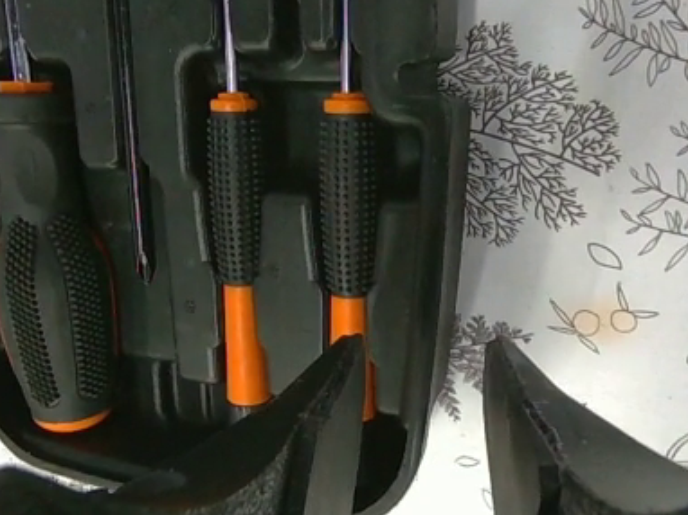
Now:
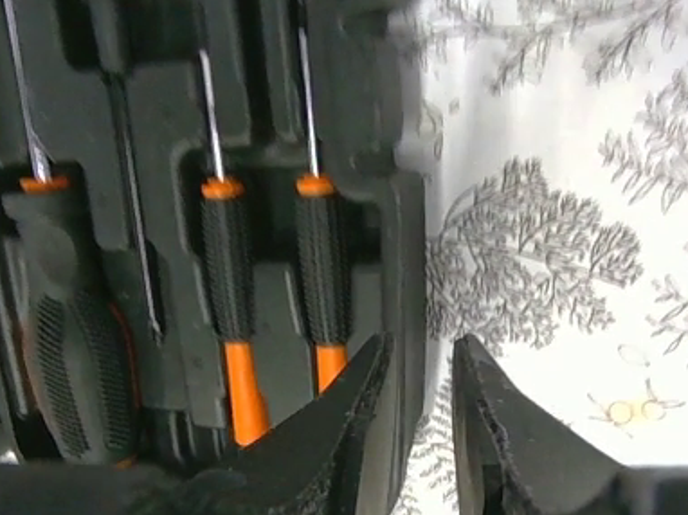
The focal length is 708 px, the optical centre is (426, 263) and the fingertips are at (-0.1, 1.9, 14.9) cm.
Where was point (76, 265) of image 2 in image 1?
[55, 184]
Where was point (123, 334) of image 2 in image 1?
[105, 267]
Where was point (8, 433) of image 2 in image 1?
out of view
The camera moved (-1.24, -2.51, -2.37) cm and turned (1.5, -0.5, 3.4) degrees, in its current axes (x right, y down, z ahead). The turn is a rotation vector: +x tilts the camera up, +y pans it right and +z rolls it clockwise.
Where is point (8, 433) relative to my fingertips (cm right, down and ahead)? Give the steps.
In image 1: out of view, so can't triangulate
Depth by eye ≈ 23.6 cm
Right of the camera ≈ -14.1 cm
Down from the camera ≈ 5.7 cm
Offset = (right, down, depth) − fingertips = (-14.1, 5.7, 23.6) − (-0.1, 1.9, 14.9) = (-14.0, 3.8, 8.7) cm
Between the fingers? no
